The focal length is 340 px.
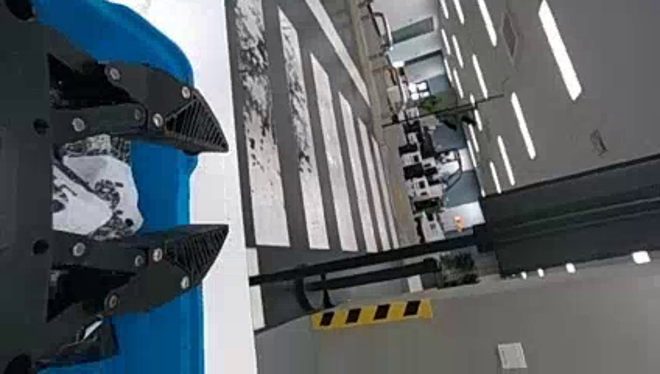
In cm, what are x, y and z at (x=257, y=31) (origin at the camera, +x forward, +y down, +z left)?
(257.5, -117.4, 59.4)

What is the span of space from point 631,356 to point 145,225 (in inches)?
90.20

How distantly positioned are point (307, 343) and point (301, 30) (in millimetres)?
3074

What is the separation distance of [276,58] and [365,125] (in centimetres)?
318.3

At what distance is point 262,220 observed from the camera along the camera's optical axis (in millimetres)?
2007

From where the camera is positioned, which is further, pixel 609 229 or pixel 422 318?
pixel 422 318

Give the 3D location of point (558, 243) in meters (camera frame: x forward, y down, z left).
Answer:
(1.308, 0.228, -0.868)

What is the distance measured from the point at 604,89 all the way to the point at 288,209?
3304 millimetres

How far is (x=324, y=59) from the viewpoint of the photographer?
4.303 meters

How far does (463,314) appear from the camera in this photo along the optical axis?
1.972 m

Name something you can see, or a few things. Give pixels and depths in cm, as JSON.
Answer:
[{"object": "white packet label", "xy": [100, 190], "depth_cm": 24.8}]

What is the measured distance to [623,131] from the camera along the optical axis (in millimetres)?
3168

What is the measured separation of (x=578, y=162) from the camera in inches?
167.54

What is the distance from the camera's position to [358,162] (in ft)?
15.418

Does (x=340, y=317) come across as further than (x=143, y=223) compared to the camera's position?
Yes

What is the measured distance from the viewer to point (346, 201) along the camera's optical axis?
3.753 m

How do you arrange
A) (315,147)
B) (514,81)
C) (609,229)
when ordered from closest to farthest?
(609,229), (315,147), (514,81)

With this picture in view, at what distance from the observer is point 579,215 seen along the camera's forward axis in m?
1.227
